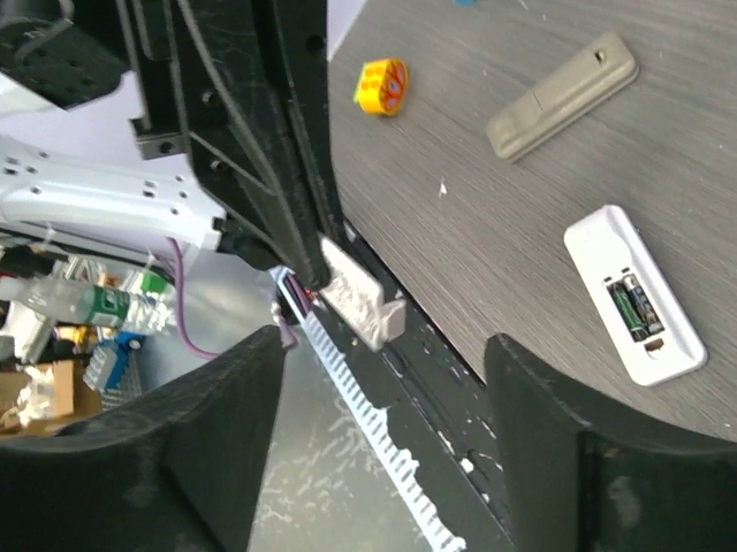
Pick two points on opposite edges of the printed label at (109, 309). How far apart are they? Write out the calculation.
Real span ≈ 5.7 cm
Edges: (105, 325), (114, 290)
Apparent span = √((114 − 105)² + (325 − 290)²) = 36 px
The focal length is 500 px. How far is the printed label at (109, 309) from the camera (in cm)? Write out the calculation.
Depth = focal length × real span ÷ apparent span = 500 × 5.7 ÷ 36 = 79.2 cm
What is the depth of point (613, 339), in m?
0.37
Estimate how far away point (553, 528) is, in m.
0.08
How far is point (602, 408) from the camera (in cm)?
8.3
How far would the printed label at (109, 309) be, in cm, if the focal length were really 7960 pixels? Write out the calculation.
Depth = focal length × real span ÷ apparent span = 7960 × 5.7 ÷ 36 = 1260.3 cm
